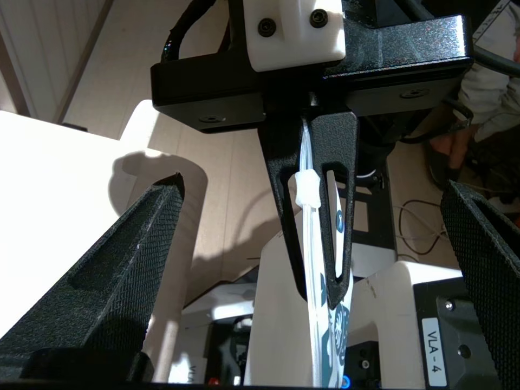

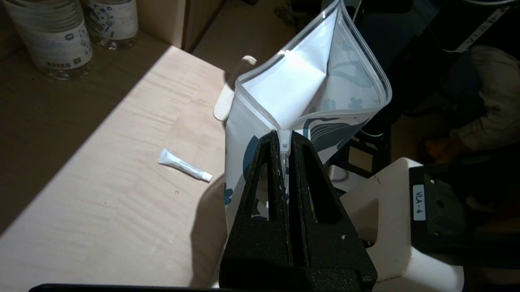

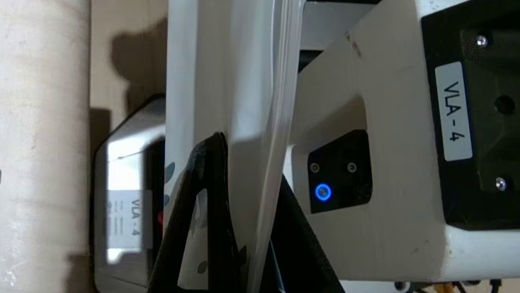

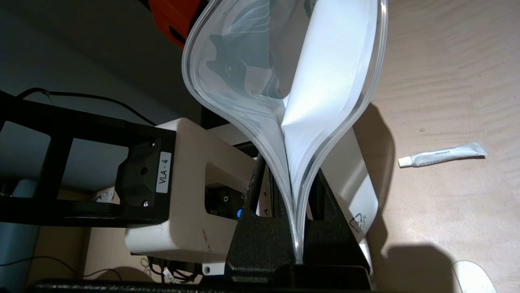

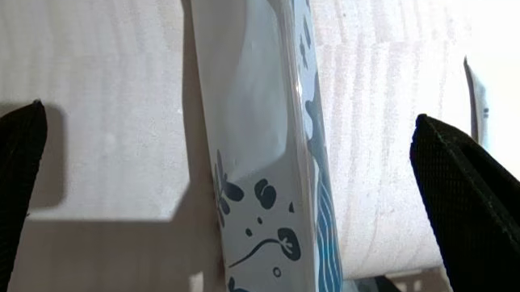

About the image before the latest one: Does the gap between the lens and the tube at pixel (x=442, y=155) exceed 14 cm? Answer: yep
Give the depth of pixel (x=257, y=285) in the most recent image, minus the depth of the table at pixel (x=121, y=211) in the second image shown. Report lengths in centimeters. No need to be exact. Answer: -9 cm
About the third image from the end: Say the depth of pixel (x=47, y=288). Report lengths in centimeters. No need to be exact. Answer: 26 cm
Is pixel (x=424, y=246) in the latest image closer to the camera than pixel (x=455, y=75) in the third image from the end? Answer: nope
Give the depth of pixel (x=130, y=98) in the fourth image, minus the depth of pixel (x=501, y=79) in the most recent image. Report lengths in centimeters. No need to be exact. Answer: 67 cm
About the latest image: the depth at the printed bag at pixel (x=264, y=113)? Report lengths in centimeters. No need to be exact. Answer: 18 cm
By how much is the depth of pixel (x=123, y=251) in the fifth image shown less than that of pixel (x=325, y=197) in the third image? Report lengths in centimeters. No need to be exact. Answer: 21 cm
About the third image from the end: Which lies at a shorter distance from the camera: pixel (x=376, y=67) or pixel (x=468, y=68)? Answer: pixel (x=468, y=68)
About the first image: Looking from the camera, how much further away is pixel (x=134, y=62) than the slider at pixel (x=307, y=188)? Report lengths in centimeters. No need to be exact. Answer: 129 cm
